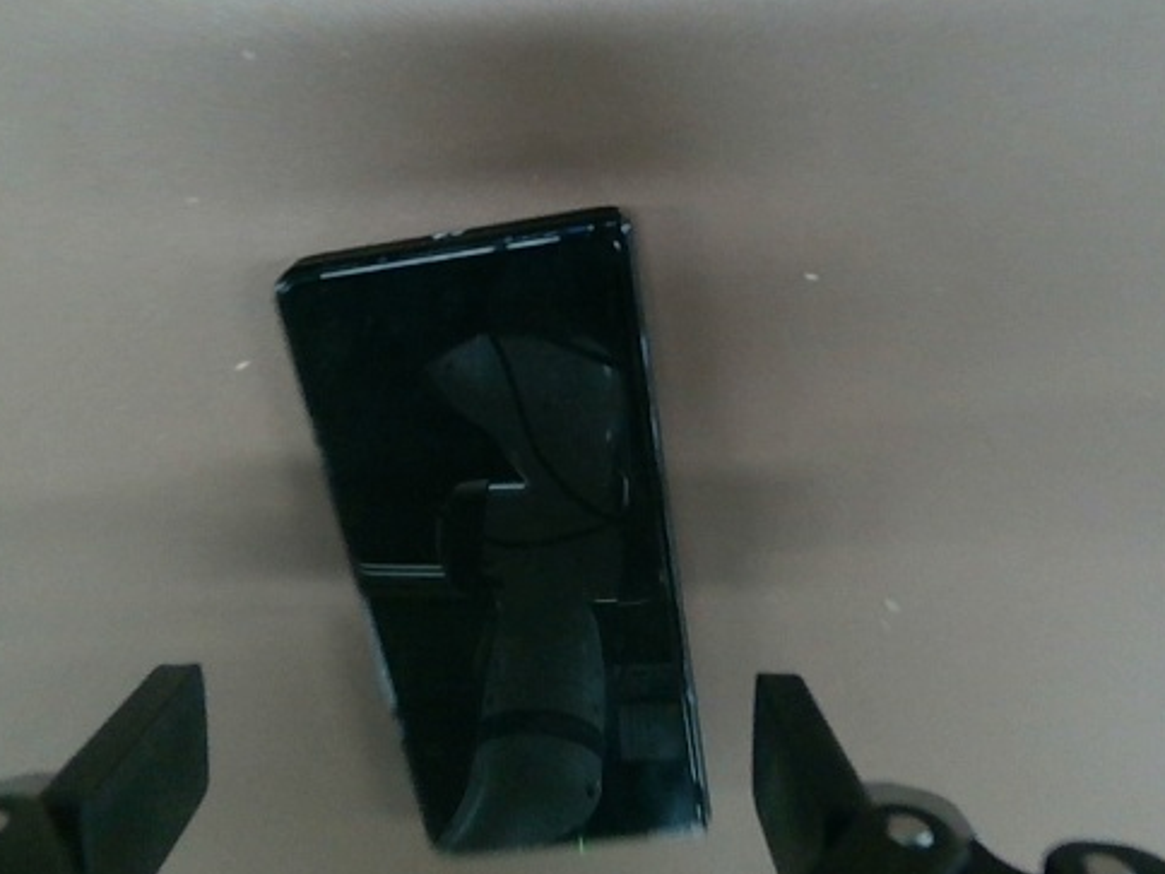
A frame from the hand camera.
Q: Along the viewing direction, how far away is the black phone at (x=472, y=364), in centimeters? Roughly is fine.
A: 19
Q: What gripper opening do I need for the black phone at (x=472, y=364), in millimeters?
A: 68
